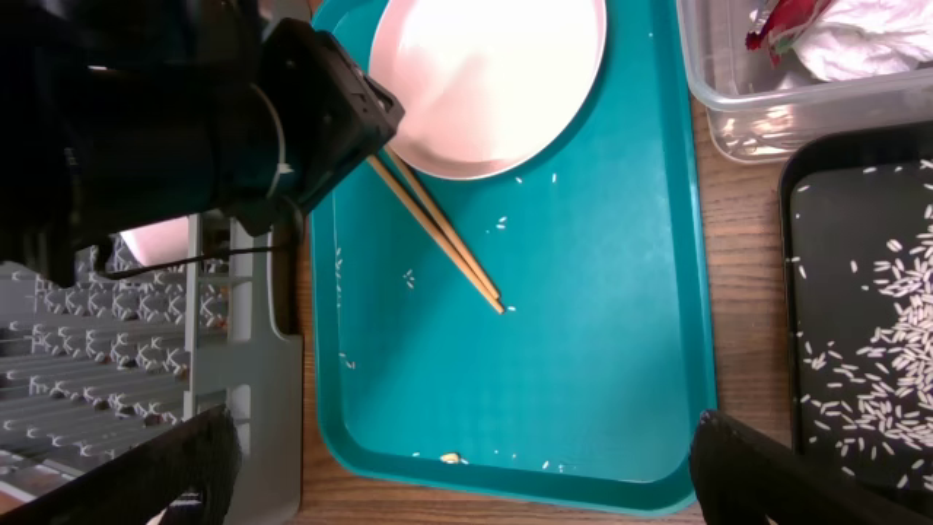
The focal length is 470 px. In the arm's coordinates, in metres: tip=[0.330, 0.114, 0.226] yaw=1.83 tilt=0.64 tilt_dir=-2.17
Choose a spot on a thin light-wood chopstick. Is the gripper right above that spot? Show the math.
Thin light-wood chopstick: at (413, 181)
Spot straight below the gripper: (623, 329)
Offset right in the picture ≈ -0.158 m
Offset up in the picture ≈ 0.109 m
Picture right, in the arm's axes = (cos(yaw), sin(yaw)) = (cos(1.83), sin(1.83)) = (-0.256, 0.967)
Picture up, in the arm's axes = (-sin(yaw), cos(yaw)) = (-0.967, -0.256)
Move = offset right × picture right + offset up × picture up = -0.158 × (-0.256, 0.967) + 0.109 × (-0.967, -0.256) = (-0.065, -0.181) m
New position = tip + move = (0.330, 0.114) + (-0.065, -0.181) = (0.265, -0.067) m
Length of the move = √((-0.065)² + (-0.181)²) = 0.192 m
Lined up (within 0.02 m)? 0.192 ≥ 0.02, so no
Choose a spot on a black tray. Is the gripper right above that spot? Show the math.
Black tray: at (860, 209)
Spot straight below the gripper: (623, 329)
Offset right in the picture ≈ 0.123 m
Offset up in the picture ≈ 0.070 m
Picture right, in the arm's axes = (cos(yaw), sin(yaw)) = (cos(1.83), sin(1.83)) = (-0.256, 0.967)
Picture up, in the arm's axes = (-sin(yaw), cos(yaw)) = (-0.967, -0.256)
Move = offset right × picture right + offset up × picture up = 0.123 × (-0.256, 0.967) + 0.070 × (-0.967, -0.256) = (-0.099, 0.101) m
New position = tip + move = (0.330, 0.114) + (-0.099, 0.101) = (0.231, 0.215) m
Length of the move = √((-0.099)² + 0.101²) = 0.141 m
Lined up (within 0.02 m)? 0.141 ≥ 0.02, so no
